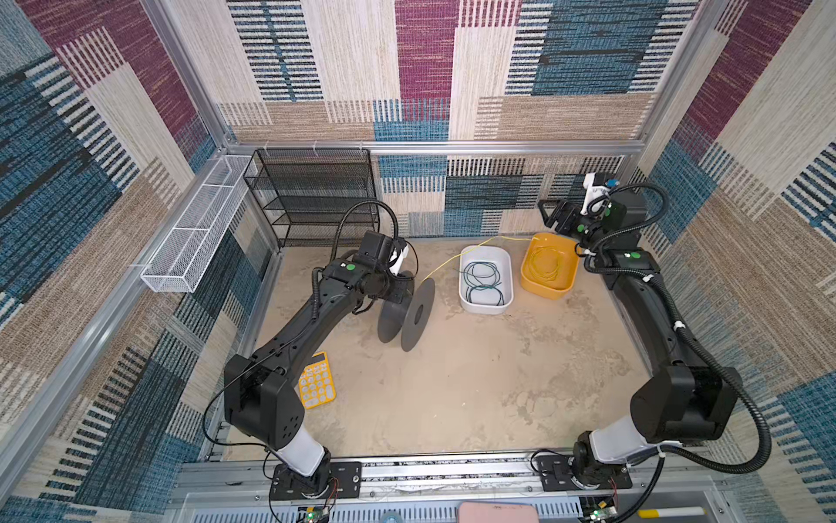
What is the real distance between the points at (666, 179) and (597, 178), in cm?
36.1
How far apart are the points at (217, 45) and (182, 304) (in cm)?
61.5
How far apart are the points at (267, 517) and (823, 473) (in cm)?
103.0
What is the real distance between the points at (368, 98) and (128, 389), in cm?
84.2
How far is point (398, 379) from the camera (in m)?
0.89
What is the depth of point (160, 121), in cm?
73.0
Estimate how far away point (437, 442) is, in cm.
79.6
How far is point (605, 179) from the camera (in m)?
0.68
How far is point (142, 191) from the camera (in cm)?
68.1
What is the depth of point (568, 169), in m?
1.08
